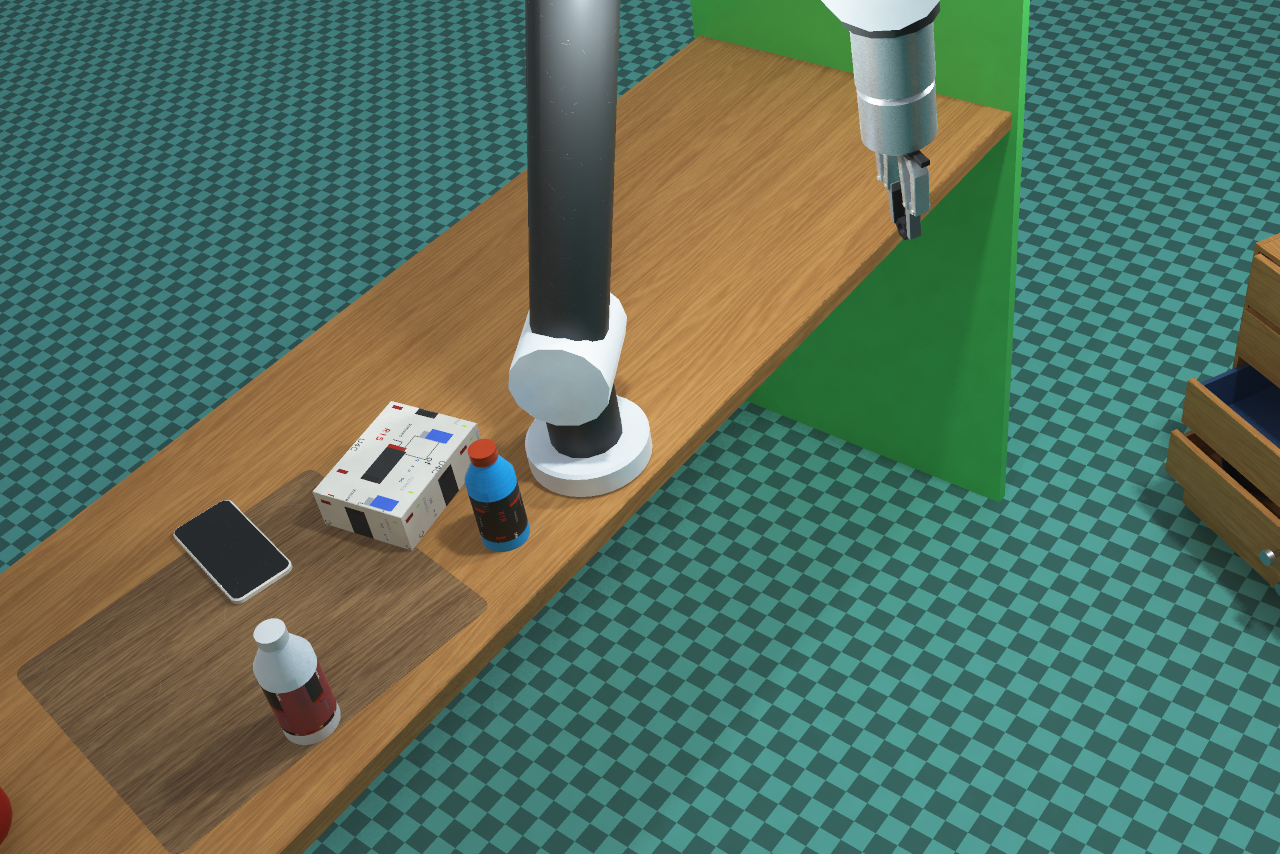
- Which has the lower depth value, the bottle located at (294, 684) or the phone located at (232, 551)?
= bottle
- Which has the larger distance to the camera, the box located at (398, 475) or point (878, 23)?
= box located at (398, 475)
- depth from camera for point (665, 491)
Give it in meters.
= 2.76
